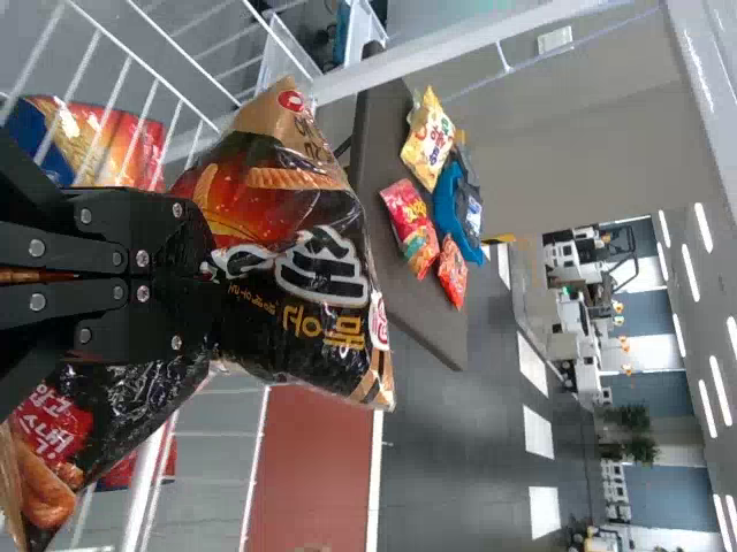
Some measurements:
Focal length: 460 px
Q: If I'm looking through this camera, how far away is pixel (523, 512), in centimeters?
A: About 467.6 cm.
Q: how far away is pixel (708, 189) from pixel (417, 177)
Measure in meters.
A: I'd say 1.274 m.
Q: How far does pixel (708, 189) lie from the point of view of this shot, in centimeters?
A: Somewhere near 176.8 cm.
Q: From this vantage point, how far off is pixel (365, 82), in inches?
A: 14.0 in.
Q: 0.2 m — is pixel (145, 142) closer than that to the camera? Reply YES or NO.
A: NO
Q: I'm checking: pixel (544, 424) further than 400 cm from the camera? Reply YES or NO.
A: YES
